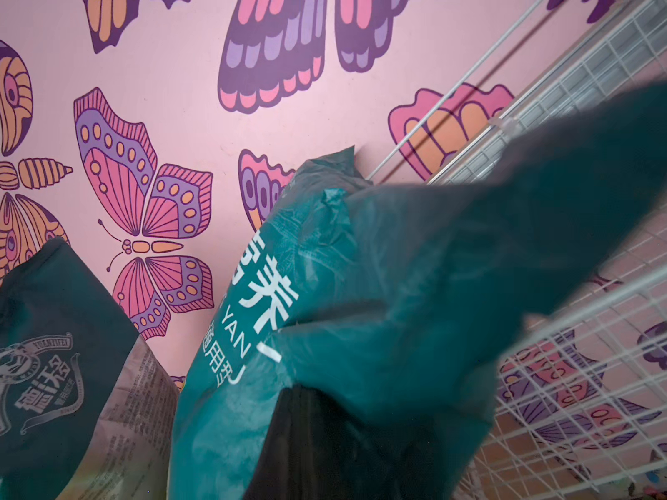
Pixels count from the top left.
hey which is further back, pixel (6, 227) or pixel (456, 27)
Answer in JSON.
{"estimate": "pixel (6, 227)"}

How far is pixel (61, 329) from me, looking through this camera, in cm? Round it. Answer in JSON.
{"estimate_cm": 17}

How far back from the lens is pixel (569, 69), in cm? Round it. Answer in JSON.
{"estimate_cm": 20}

